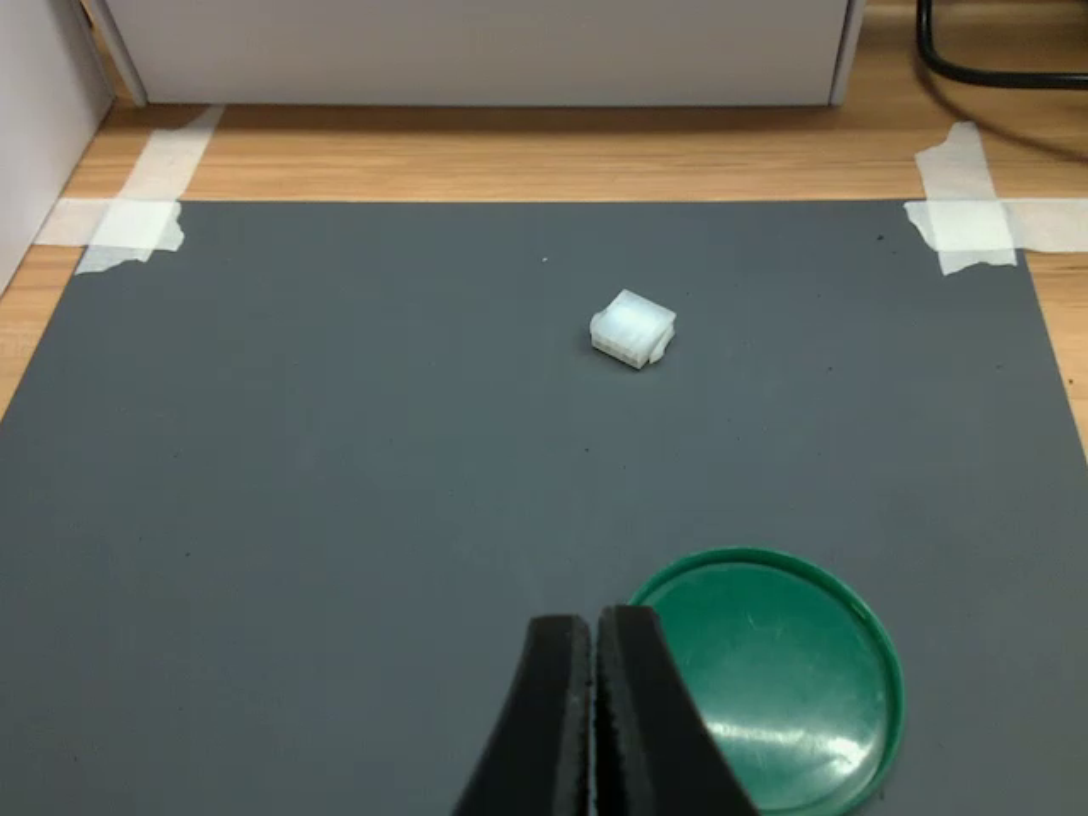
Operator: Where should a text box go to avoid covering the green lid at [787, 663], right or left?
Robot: Left.
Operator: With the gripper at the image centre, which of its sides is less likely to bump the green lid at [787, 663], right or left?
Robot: Left.
